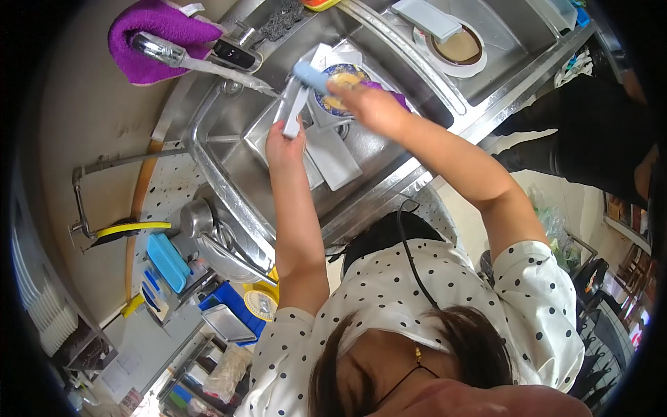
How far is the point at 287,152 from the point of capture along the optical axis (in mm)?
356

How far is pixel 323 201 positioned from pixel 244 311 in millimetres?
1108

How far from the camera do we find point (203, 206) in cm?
68.0

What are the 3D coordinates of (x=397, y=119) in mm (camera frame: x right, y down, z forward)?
(92, -146, 304)

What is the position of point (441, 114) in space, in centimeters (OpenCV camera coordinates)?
(27.7, -26.4, 48.3)

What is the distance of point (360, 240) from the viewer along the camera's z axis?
19.01 inches

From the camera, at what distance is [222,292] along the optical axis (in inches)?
49.73

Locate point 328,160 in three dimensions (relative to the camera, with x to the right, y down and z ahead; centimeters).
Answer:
(-2.9, -15.5, 62.7)

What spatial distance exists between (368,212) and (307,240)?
0.174m

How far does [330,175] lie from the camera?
0.630 m

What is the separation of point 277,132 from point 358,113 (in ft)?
0.495

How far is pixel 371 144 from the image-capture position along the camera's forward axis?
0.618 metres

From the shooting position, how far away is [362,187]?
0.657 m

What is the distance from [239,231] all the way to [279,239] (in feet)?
1.432

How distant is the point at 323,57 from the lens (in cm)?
52.0

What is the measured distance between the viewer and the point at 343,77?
496mm

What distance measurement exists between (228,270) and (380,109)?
86.3 cm

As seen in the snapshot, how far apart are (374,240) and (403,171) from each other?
0.533ft
